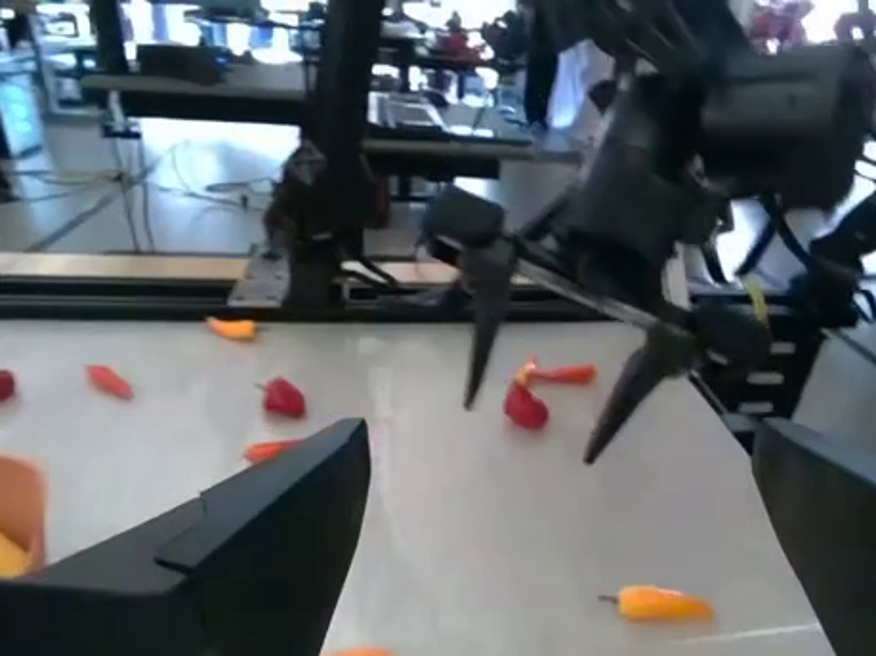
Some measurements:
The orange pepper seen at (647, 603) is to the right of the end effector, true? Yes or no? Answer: Yes
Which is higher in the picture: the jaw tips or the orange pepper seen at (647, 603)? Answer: The jaw tips
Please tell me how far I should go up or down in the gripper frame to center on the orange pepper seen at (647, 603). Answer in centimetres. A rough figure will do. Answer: Down: 20 cm
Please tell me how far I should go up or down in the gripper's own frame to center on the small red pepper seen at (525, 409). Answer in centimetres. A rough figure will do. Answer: Down: 16 cm
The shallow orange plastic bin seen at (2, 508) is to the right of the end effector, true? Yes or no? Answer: No
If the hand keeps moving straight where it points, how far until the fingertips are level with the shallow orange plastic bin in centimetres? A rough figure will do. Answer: Approx. 17 cm
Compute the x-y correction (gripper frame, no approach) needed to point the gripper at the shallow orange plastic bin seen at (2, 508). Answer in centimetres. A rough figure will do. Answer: Left: 27 cm, down: 13 cm
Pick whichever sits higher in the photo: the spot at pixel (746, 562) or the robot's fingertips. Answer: The robot's fingertips
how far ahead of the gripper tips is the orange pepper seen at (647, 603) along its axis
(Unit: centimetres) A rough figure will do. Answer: Approx. 18 cm
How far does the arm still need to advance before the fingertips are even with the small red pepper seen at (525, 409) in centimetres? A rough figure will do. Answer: Approx. 35 cm
